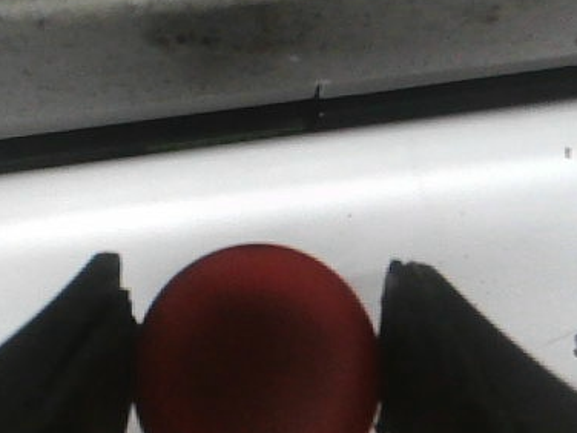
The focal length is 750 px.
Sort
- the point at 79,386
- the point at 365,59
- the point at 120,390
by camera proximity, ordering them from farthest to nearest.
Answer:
the point at 365,59, the point at 120,390, the point at 79,386

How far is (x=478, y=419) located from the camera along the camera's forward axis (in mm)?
85

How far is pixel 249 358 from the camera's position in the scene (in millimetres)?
115

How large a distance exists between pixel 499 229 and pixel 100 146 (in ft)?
0.351

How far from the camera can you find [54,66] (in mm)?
122

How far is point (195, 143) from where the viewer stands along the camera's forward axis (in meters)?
0.201

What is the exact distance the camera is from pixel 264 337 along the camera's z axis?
0.116 metres

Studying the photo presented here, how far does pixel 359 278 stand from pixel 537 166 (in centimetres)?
5.7

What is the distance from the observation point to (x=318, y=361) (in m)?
0.116

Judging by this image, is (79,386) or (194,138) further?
(194,138)

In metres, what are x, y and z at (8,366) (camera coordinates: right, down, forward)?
(-0.031, 0.017, 0.086)

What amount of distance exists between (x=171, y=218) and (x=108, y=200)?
0.057ft

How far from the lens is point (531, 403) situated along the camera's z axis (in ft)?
0.271

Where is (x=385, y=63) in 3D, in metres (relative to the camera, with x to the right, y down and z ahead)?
(0.019, -0.029, 0.141)

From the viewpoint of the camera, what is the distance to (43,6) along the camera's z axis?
0.107 metres

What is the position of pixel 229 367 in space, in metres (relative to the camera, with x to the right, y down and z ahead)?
(-0.009, 0.022, 0.115)

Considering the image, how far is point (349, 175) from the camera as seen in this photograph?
20.0cm

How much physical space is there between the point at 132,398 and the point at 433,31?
78 millimetres

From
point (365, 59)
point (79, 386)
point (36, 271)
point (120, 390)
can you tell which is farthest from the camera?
point (36, 271)

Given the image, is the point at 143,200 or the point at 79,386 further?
the point at 143,200

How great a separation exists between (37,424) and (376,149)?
0.462ft
